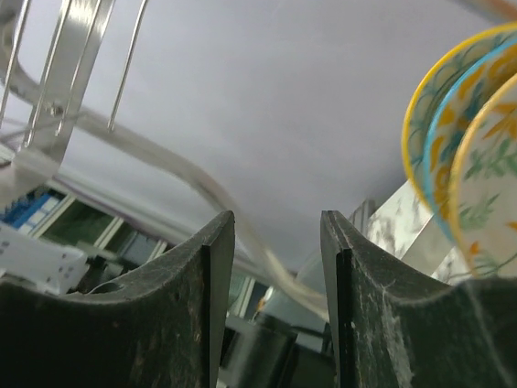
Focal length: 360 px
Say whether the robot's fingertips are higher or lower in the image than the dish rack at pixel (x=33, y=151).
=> Lower.
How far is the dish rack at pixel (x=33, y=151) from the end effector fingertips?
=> 20.3 centimetres.
